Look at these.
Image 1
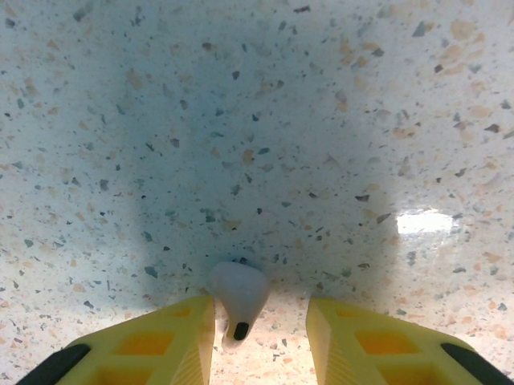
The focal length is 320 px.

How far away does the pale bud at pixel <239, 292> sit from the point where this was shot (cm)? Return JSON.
{"value_cm": 8.7}
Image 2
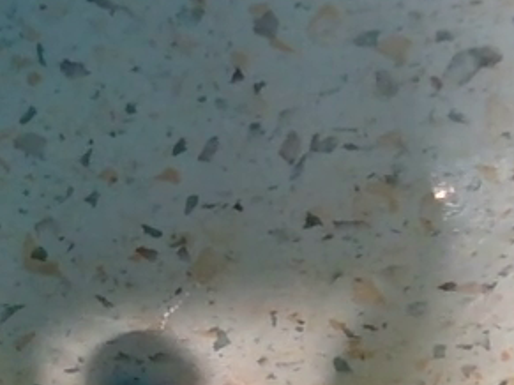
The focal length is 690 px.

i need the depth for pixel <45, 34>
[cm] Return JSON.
{"value_cm": 7.0}
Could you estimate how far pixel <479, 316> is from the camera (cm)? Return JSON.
{"value_cm": 9.2}
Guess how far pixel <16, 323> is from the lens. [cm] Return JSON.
{"value_cm": 8.5}
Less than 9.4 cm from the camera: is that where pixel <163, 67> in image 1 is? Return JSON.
{"value": true}
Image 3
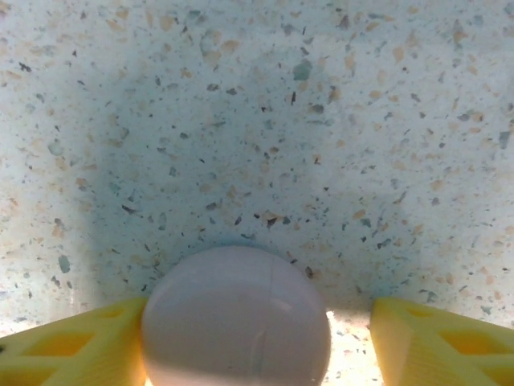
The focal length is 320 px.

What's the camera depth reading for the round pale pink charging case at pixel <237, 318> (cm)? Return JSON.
{"value_cm": 7.2}
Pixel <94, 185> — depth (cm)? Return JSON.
{"value_cm": 8.5}
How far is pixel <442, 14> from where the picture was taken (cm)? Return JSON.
{"value_cm": 7.3}
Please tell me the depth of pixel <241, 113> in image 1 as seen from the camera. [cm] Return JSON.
{"value_cm": 7.3}
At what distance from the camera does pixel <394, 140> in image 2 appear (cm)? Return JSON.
{"value_cm": 8.0}
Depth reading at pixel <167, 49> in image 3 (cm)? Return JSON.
{"value_cm": 7.6}
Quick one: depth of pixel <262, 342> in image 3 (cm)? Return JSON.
{"value_cm": 7.3}
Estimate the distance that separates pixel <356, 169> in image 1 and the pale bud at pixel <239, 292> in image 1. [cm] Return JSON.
{"value_cm": 4.5}
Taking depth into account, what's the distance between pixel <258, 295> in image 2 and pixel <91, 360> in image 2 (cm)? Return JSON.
{"value_cm": 2.4}
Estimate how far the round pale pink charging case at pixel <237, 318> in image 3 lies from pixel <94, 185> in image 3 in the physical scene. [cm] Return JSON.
{"value_cm": 5.2}
